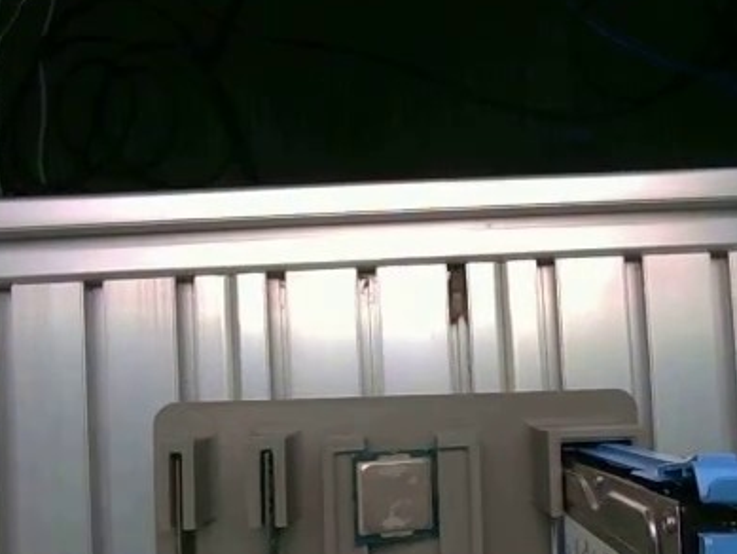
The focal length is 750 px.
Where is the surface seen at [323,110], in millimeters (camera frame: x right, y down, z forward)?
(-67, -252, 1194)

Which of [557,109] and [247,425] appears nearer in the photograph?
[247,425]

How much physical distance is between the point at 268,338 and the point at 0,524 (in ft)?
0.455

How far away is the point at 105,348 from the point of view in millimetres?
337

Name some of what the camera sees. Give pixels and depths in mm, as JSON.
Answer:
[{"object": "slatted tabletop", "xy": [29, 454], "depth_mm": 332}, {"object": "chip", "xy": [395, 496], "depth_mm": 304}, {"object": "disk", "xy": [626, 530], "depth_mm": 199}, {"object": "grey holder", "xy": [218, 425], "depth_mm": 322}]

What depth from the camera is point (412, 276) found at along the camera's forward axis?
335 mm

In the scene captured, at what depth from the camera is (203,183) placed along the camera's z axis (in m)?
1.193

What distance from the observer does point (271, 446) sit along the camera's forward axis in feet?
0.971

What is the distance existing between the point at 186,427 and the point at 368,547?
9.2 cm

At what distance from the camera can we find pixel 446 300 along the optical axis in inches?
13.09

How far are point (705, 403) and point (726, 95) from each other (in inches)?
39.54

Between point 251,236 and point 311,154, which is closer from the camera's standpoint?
point 251,236

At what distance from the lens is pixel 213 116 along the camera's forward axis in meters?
1.206

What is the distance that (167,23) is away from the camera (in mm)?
1233

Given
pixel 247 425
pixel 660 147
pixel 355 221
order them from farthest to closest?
pixel 660 147
pixel 355 221
pixel 247 425

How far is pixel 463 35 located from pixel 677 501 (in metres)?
1.118

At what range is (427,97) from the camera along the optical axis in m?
1.187

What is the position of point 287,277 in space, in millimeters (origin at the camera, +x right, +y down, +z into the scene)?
(-35, 1, 338)
